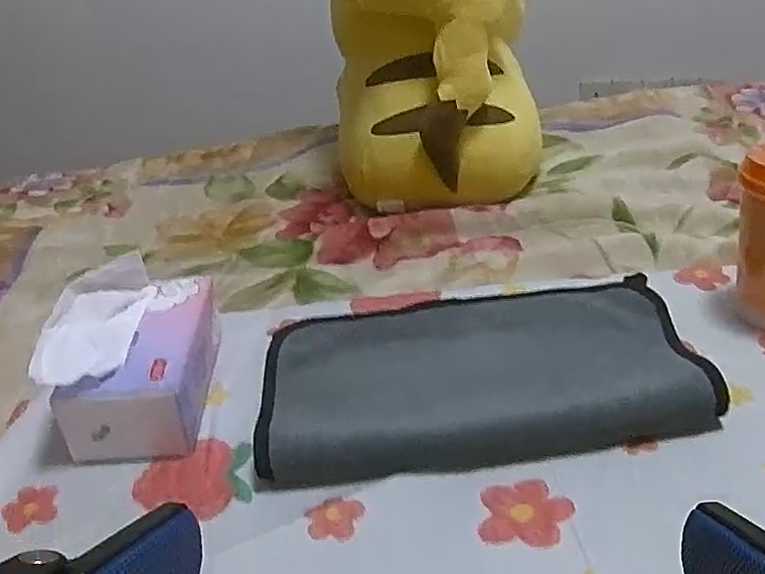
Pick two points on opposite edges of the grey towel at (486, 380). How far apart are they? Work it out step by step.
Real span ≈ 29.7 cm
Edges: (260, 410), (694, 354)
Apparent span = sqrt((694 - 260)^2 + (410 - 354)^2) = 438 px
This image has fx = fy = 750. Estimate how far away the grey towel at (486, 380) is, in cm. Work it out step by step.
Depth = focal length * real span / apparent span = 750 * 29.7 / 438 = 50.9 cm
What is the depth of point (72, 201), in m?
0.899
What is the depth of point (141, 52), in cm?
160.1
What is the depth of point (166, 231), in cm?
84.5
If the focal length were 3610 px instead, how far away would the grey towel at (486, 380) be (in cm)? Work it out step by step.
Depth = focal length * real span / apparent span = 3610 * 29.7 / 438 = 244.8 cm
